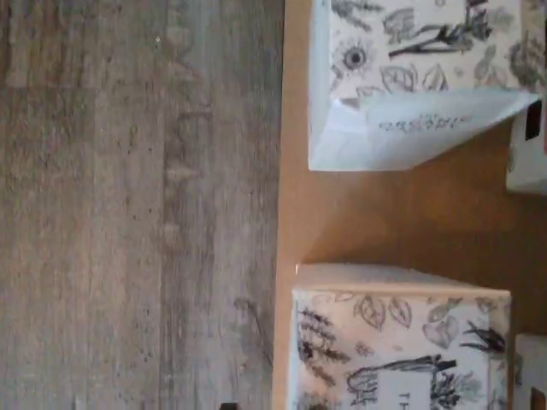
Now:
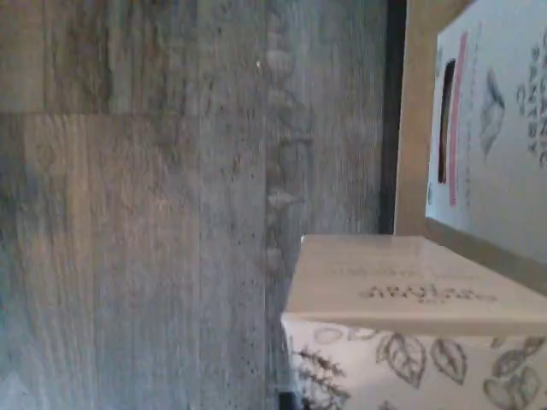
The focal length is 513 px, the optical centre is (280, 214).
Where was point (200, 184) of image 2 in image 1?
[95, 157]
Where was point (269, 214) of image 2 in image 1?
[167, 188]
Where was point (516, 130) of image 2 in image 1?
out of view
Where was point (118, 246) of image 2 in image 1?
[6, 221]
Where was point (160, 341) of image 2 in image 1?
[45, 326]
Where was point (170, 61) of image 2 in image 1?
[69, 35]
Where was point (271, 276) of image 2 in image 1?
[168, 254]
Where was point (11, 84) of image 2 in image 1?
out of view
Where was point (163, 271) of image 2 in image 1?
[52, 248]
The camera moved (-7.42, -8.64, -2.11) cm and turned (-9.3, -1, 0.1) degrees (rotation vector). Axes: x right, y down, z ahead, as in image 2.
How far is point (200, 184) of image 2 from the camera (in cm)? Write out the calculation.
Match in image 1: (95, 157)
Lens distortion: small
Without the rotation = (95, 157) rotated by (9.3, 1, -0.1) degrees = (99, 71)
Disparity in y = 71 - 184 = -113 px
Pixels from centre = 71 - 214 = -143 px
Depth = (focal length × move down - pixels from centre × move ahead) / disparity = (513 × (-8.64) - (-143) × (-2.11)) / (-113) = (-4432.32 - 301.73) / (-113) = -4734.05 / (-113) = 41.9 cm
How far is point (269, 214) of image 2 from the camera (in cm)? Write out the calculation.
Match in image 1: (167, 188)
Lens distortion: small
Without the rotation = (167, 188) rotated by (9.3, 1, -0.1) degrees = (174, 104)
Disparity in y = 104 - 214 = -110 px
Pixels from centre = 104 - 214 = -110 px
Depth = (focal length × move down - pixels from centre × move ahead) / disparity = (513 × (-8.64) - (-110) × (-2.11)) / (-110) = (-4432.32 - 232.1) / (-110) = -4664.42 / (-110) = 42.4 cm
